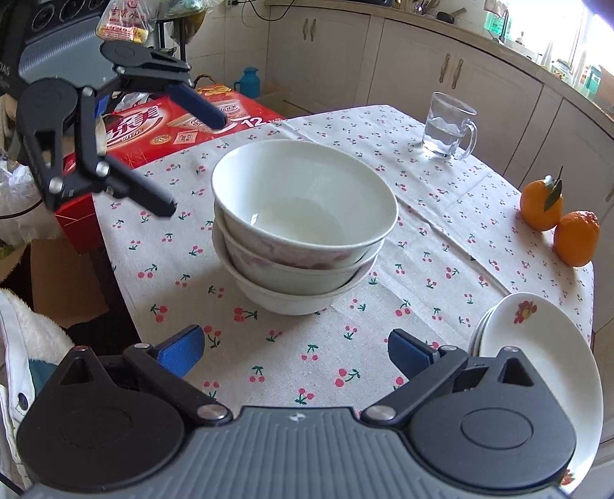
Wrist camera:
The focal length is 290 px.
Depth of the spot at pixel (183, 182) from the viewer? -> about 29.4 centimetres
Which one is less deep in the scene, the spot at pixel (405, 247) or the spot at pixel (245, 46)? -> the spot at pixel (405, 247)
Straight-line distance, the spot at pixel (245, 46) to the spot at pixel (188, 134)? -> about 148.0 centimetres
For this image, determine the depth of the spot at pixel (188, 134). -> about 41.6 centimetres
Estimate the true distance between the spot at pixel (405, 247) and the spot at pixel (183, 182). -> about 24.7 centimetres
What is the distance between the spot at pixel (471, 72) and the spot at pixel (353, 291), measured point to point? -> about 111.9 centimetres
